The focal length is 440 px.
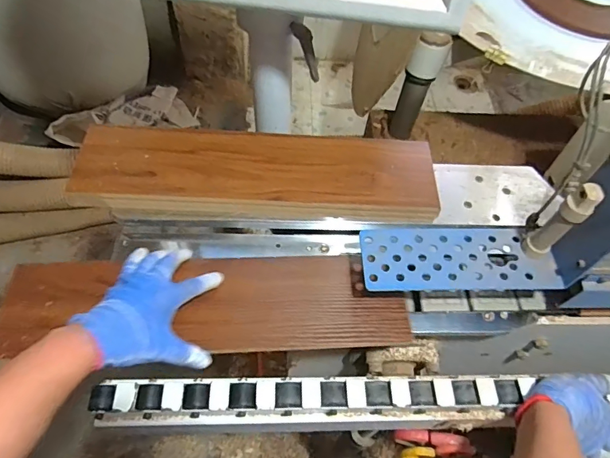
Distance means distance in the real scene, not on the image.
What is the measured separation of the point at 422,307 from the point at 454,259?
0.080m

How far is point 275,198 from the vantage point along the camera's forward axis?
55.4 centimetres

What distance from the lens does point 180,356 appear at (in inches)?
18.19

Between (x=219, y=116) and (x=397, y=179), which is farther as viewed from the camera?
(x=219, y=116)

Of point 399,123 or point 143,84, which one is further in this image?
point 143,84

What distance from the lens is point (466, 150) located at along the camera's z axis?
1.170 metres

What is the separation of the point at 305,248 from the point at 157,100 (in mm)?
1515

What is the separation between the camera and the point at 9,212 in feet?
5.225

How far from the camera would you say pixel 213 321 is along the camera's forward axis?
0.500 m

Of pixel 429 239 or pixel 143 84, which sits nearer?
pixel 429 239

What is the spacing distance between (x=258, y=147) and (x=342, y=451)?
1031mm

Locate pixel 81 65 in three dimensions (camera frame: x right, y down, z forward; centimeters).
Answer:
(-85.9, -62.8, 167.8)

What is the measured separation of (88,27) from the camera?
1.629m

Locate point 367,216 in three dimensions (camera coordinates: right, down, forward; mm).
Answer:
(80, -16, 566)

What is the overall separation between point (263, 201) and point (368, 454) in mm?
1061

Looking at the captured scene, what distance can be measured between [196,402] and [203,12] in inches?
70.29

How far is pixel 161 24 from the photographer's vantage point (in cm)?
221.1

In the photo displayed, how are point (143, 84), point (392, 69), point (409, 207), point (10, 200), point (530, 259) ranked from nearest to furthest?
point (530, 259) → point (409, 207) → point (392, 69) → point (10, 200) → point (143, 84)

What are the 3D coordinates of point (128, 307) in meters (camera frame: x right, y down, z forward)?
(-0.179, 0.080, 0.442)

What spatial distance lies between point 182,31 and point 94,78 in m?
0.442

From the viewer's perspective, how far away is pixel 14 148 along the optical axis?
1.526 metres

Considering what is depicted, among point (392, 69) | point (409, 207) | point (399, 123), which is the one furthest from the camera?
point (399, 123)

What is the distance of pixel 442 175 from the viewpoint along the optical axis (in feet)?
2.067
